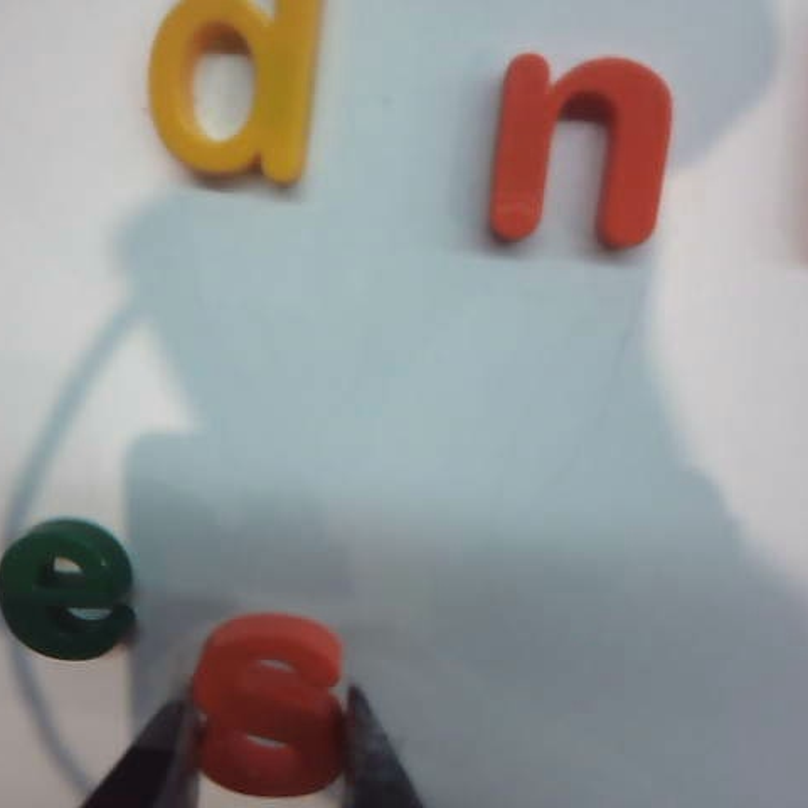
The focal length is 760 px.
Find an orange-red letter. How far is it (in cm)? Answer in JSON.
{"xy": [621, 93], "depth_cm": 9.9}
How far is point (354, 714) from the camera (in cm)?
8.9
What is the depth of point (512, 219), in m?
0.105
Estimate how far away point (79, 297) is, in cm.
12.2
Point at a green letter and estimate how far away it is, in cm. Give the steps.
Position in the image: (37, 593)
Endpoints: (59, 520), (69, 659)
Span in the image = √((69 − 59)² + (659 − 520)²) = 139 px
True span ≈ 2.5 cm
Depth = focal length × true span ÷ span in the image = 760 × 2.5 ÷ 139 = 13.7 cm
